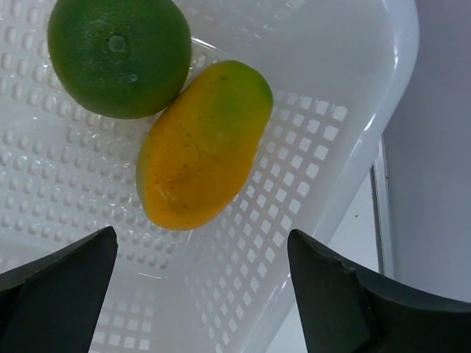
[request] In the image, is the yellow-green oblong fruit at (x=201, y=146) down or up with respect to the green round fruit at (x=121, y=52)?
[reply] down
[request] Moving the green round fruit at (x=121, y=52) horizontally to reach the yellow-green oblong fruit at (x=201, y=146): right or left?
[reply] right
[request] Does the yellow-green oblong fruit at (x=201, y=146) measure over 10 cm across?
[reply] no
